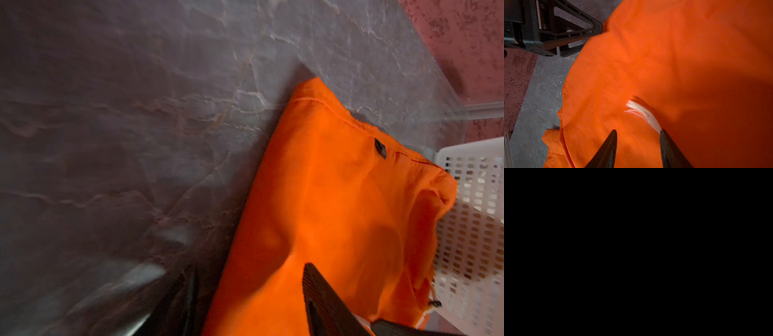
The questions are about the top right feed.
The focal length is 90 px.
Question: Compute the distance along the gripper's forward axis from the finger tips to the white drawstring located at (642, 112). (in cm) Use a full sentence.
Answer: To be level with the white drawstring located at (642, 112), the gripper must still advance 3.4 centimeters.

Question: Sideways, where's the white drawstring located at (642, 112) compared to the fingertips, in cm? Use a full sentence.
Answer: Centering the tool tip on the white drawstring located at (642, 112) calls for a sideways translation of 0.9 centimeters right.

